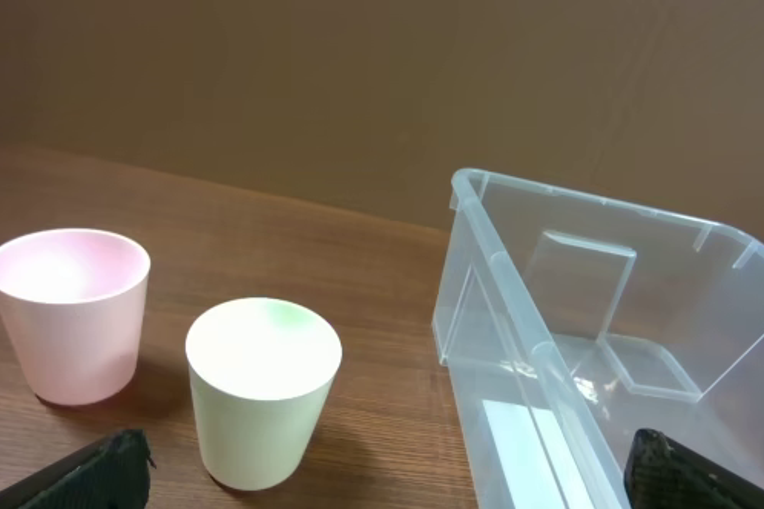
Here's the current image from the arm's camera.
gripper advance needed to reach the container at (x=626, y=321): 33.9 centimeters.
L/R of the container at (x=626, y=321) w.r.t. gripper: Right.
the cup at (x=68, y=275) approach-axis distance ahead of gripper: 20.0 centimeters.
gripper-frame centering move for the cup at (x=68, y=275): Left by 19.6 centimeters, then down by 6.0 centimeters.
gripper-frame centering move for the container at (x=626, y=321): Right by 22.7 centimeters, then down by 17.5 centimeters.
